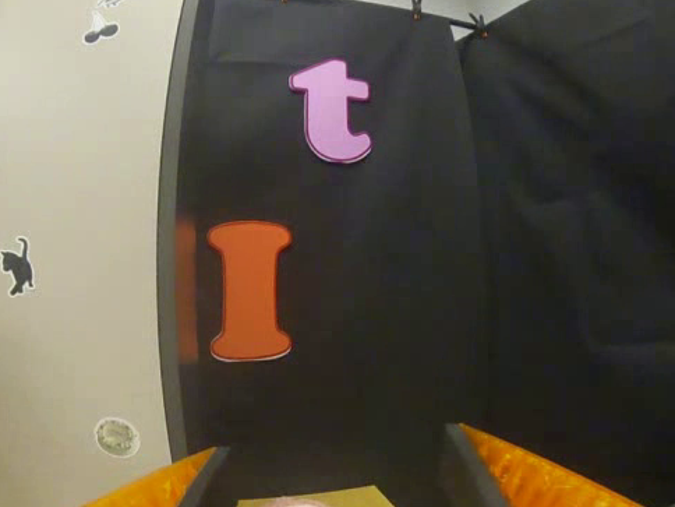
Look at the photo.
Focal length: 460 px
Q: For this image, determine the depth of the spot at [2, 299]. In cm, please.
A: I'd say 32.7cm.
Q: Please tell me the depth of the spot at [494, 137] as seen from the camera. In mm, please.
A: 1085mm, roughly.
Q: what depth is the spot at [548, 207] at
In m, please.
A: About 0.950m.
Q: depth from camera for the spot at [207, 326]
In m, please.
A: Depth: 0.840m.
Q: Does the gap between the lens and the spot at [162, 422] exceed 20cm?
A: Yes.
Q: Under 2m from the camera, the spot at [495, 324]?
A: Yes.
